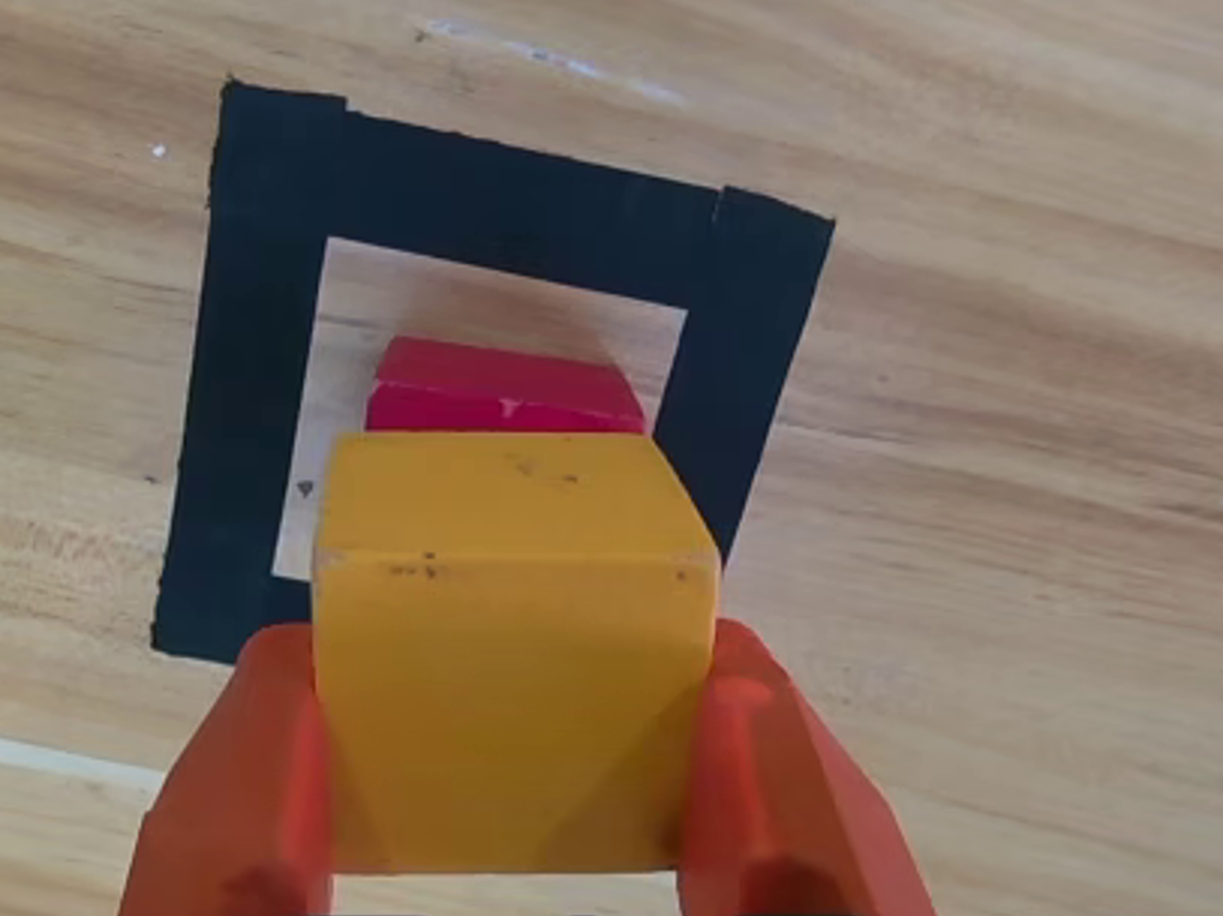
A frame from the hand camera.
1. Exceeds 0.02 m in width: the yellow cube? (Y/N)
Y.
